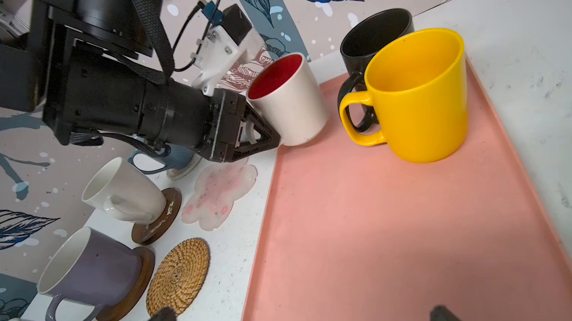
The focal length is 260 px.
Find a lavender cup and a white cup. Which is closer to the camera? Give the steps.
Lavender cup: at (91, 272), depth ≈ 33.4 cm
White cup: at (119, 190), depth ≈ 39.3 cm
Depths: 33.4 < 39.3
Closer: lavender cup
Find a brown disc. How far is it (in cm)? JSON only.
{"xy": [177, 281], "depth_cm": 35.0}
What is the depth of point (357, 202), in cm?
28.5
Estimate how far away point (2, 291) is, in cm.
55.7
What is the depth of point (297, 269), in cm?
27.4
